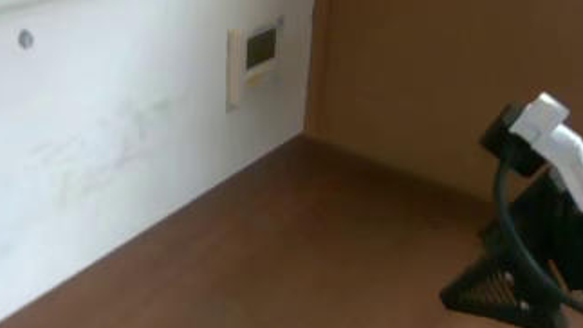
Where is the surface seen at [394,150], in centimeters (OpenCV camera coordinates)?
(18.2, -2.4, 109.0)

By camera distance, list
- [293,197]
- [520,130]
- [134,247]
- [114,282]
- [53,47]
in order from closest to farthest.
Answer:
[520,130], [53,47], [114,282], [134,247], [293,197]

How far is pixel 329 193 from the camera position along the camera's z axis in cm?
100.0

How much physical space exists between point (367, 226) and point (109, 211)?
1.287ft

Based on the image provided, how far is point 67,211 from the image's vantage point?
72.2 centimetres

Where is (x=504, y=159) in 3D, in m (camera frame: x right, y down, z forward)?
(0.136, -0.003, 0.397)

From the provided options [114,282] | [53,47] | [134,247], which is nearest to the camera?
[53,47]

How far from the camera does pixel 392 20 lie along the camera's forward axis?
995 millimetres

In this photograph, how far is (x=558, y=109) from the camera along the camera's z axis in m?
0.383

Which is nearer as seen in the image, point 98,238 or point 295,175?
point 98,238

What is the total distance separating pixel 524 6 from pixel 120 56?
568mm

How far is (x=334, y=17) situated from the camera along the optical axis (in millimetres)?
1058

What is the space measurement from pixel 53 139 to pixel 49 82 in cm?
7.0

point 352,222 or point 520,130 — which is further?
point 352,222

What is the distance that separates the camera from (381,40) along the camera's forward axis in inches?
40.17

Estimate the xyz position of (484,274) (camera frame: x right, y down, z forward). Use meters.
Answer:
(0.124, 0.072, 0.394)

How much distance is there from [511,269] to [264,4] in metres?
0.670

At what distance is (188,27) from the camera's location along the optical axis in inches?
31.77

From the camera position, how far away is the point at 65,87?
660 millimetres

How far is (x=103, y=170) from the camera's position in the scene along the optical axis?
2.479 feet

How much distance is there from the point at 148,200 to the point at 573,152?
61.0 centimetres

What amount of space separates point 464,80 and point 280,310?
18.85 inches
